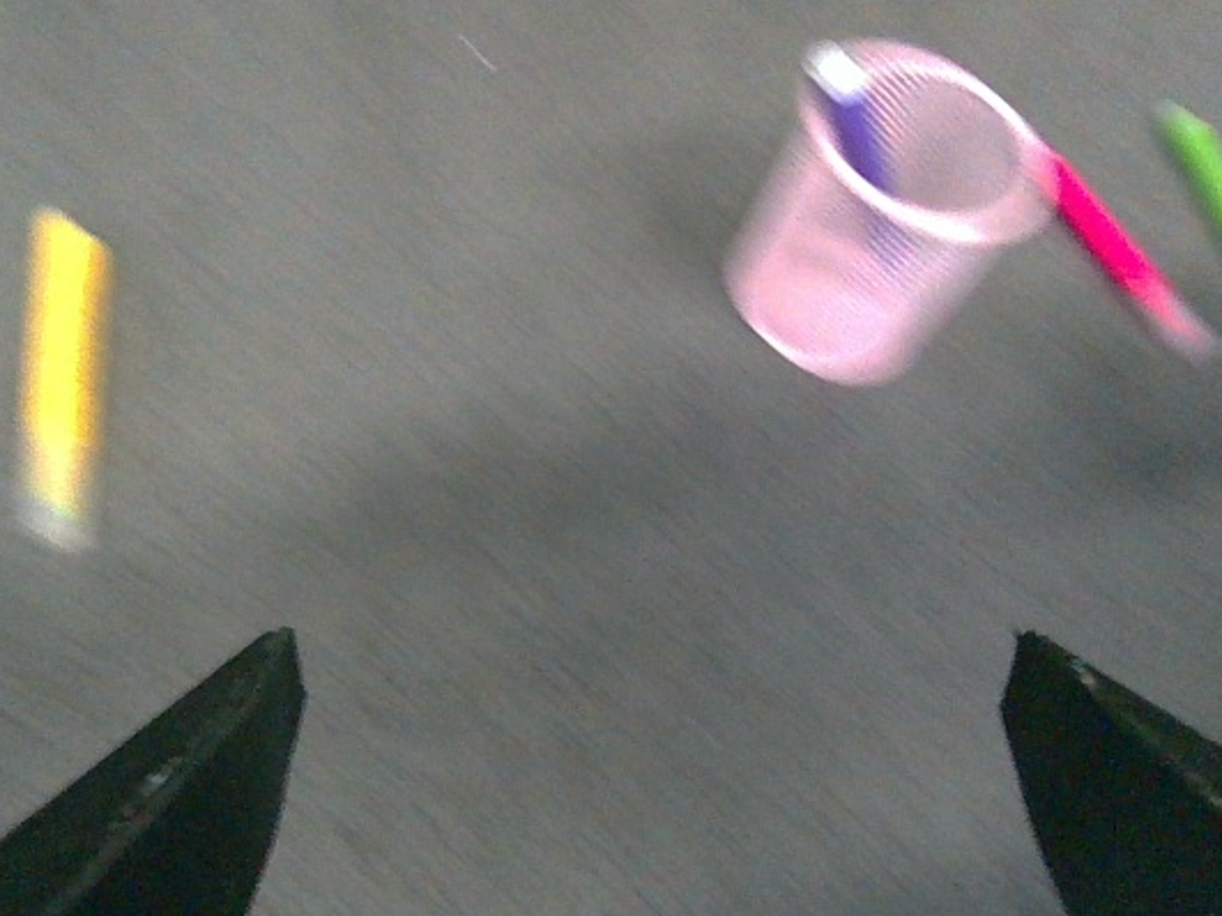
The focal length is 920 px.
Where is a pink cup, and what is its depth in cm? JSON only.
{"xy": [845, 272], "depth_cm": 34.7}
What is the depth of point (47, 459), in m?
0.316
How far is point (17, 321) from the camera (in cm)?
34.7
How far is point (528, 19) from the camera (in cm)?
47.8
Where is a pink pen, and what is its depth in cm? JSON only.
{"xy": [1087, 215], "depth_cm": 46.0}
